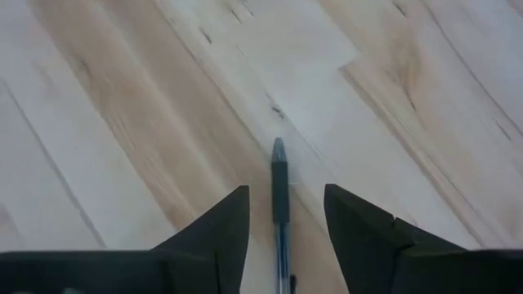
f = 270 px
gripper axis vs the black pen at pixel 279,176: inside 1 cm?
no
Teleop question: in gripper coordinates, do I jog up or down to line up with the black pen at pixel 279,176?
down
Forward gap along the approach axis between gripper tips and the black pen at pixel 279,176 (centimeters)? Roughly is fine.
6
